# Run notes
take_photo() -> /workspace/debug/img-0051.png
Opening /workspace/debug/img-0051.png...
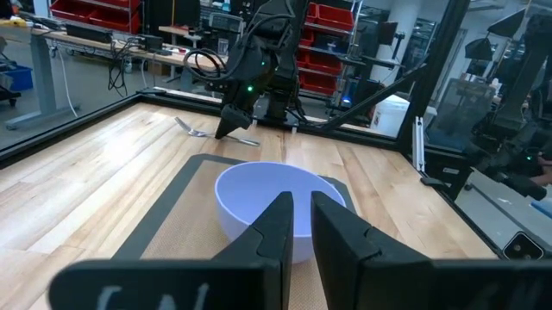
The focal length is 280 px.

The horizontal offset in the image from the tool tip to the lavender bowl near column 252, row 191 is 4.6 cm left.
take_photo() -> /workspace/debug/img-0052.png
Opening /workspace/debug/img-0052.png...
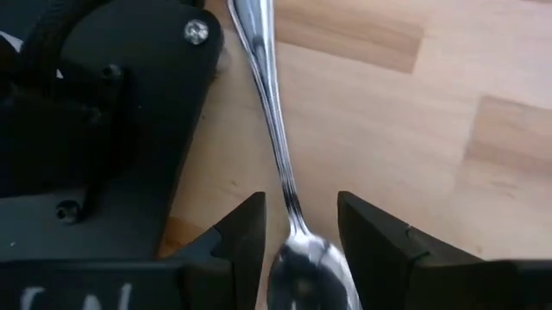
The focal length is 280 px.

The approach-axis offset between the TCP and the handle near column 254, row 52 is 3.9 cm.
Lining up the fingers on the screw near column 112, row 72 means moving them 7.6 cm left and 5.0 cm up.
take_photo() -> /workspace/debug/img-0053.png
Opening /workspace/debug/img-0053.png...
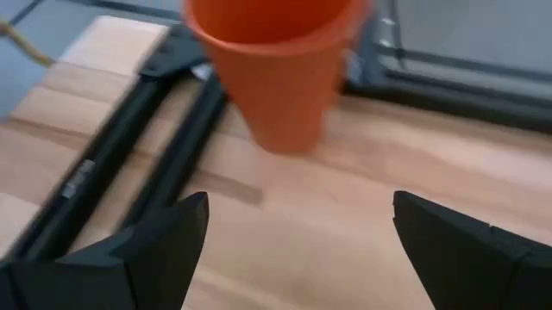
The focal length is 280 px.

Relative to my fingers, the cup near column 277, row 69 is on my left.
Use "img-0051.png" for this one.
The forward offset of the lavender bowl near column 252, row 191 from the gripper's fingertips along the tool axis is 23.7 cm.
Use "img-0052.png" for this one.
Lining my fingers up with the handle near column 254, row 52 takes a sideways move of 2.1 cm left.
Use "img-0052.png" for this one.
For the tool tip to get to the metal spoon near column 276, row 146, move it 1.1 cm left, 1.7 cm up and 2.3 cm forward.
